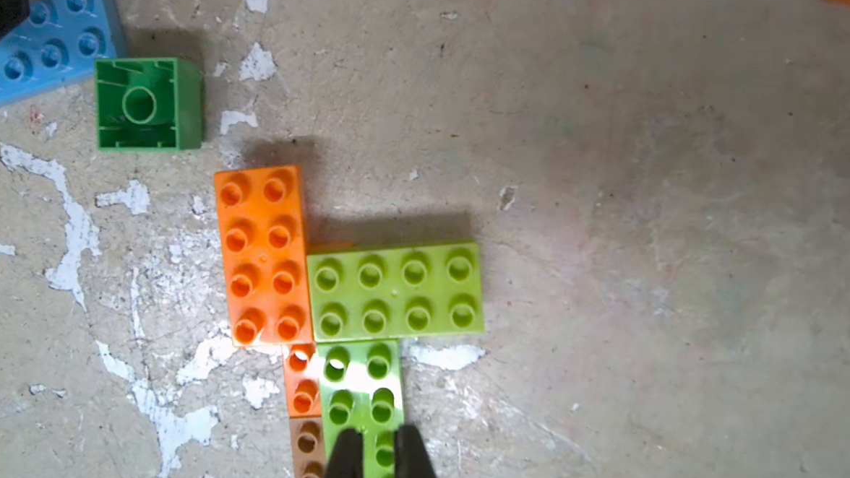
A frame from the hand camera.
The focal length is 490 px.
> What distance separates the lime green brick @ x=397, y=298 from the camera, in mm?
180 mm
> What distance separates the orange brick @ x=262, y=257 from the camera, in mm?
183 mm
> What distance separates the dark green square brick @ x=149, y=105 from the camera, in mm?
186 mm
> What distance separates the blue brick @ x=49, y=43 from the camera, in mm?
189 mm
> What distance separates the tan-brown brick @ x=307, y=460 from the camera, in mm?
199 mm
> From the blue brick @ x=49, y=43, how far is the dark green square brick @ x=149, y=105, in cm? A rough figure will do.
5 cm
